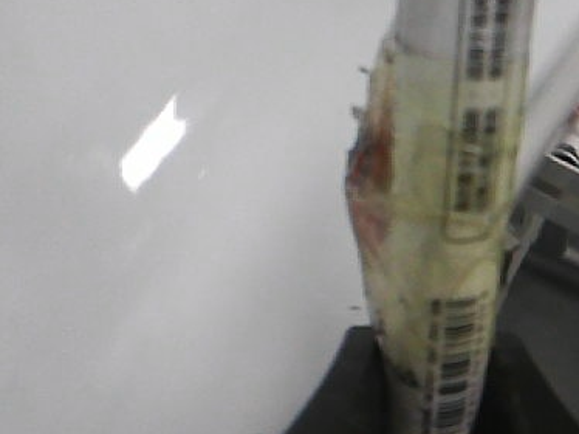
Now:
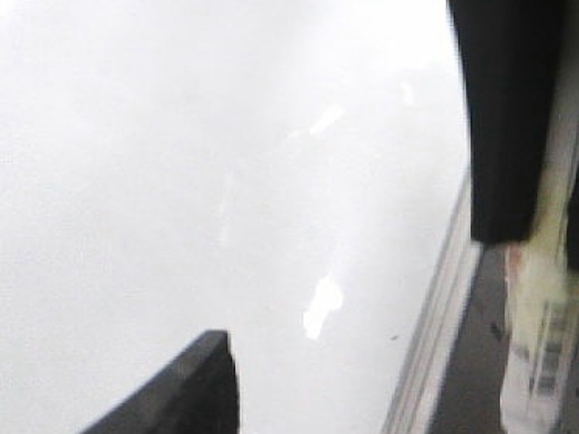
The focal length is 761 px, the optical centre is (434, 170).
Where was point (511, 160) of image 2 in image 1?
moved
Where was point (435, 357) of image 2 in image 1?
hidden
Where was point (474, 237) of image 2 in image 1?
moved
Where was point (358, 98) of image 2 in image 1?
out of view
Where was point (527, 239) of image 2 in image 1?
moved
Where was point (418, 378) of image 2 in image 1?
hidden
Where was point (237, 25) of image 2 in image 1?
out of view
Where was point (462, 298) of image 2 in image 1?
hidden
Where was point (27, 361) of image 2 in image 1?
out of view
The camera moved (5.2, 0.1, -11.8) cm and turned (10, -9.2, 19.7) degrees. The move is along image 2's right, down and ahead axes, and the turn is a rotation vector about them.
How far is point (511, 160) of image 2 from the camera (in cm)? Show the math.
Match in image 1: it moved, so can't triangulate
Estimated depth ≈ 15.3 cm
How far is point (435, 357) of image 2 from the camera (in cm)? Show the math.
Match in image 1: hidden, so can't triangulate
Estimated depth ≈ 32.4 cm
